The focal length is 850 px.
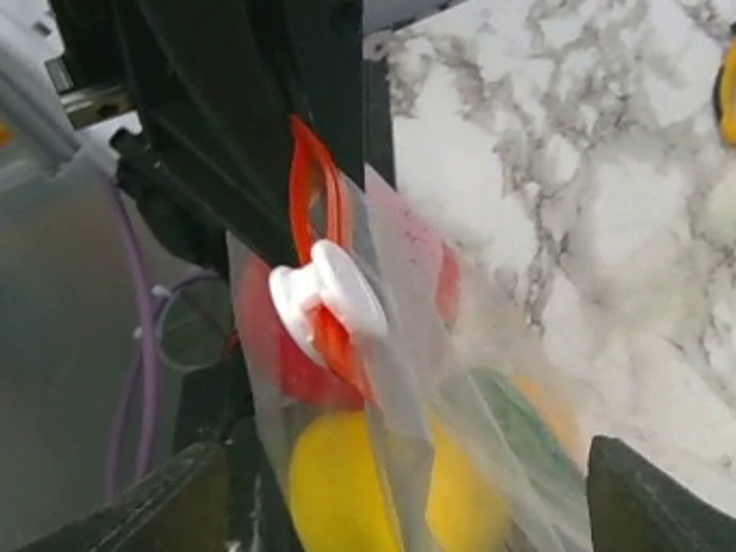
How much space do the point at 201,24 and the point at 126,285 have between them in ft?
1.642

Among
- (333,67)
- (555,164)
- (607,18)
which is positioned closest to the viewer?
(333,67)

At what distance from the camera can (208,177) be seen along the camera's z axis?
227 millimetres

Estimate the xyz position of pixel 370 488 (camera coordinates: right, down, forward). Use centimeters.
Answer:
(0.1, 6.2, 24.5)

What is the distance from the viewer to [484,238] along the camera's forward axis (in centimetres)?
51.2

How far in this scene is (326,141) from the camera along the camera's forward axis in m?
0.194

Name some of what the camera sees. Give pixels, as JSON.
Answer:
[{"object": "white slider", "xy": [322, 302]}, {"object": "bag", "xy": [447, 363]}]

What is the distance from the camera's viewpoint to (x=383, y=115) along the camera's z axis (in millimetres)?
637

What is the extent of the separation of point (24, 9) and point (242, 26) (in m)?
0.313

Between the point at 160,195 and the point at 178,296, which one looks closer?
the point at 160,195

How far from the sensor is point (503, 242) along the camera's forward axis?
50.2cm

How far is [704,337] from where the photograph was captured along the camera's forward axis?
0.402 meters

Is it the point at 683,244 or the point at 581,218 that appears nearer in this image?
the point at 683,244

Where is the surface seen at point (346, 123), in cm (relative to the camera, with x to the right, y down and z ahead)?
(-0.5, -3.4, 19.5)

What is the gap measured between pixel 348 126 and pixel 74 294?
0.530 meters

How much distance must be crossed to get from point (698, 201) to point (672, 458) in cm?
15.4

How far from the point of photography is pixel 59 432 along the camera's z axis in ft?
1.912

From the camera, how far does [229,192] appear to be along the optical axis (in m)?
0.224
